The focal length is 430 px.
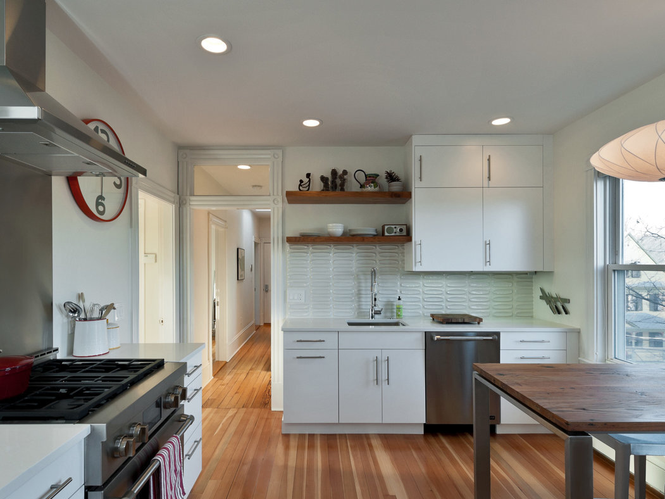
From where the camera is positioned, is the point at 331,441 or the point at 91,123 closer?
the point at 91,123

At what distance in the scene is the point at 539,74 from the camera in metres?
2.54

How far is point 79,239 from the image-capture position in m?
2.21

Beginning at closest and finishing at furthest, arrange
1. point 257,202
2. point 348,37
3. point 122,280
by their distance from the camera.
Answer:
point 348,37 < point 122,280 < point 257,202

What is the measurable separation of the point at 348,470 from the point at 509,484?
1.00 metres

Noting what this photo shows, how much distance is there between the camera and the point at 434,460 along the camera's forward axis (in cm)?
294

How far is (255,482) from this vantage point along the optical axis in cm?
258

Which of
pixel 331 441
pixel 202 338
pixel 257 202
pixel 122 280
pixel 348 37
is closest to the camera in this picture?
pixel 348 37

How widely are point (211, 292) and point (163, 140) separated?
226 cm

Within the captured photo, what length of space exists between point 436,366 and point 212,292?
3104 mm

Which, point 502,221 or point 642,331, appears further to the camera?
point 502,221

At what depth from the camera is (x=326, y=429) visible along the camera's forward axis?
3.40 m

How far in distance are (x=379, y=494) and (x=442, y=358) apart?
1.22m

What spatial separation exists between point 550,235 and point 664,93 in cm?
139

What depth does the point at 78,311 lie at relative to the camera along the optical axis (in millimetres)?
2110

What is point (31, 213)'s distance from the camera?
72.2 inches

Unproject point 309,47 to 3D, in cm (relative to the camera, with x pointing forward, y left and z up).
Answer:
(220, 12, 102)

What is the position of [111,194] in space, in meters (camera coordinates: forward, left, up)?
(2.51, 1.32, 0.33)

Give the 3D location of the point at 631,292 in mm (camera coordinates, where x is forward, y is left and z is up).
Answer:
(2862, -1984, -292)

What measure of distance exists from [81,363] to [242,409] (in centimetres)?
231

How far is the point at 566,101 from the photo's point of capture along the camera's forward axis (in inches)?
116

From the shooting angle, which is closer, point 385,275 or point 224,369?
point 385,275

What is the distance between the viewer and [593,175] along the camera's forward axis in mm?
3119
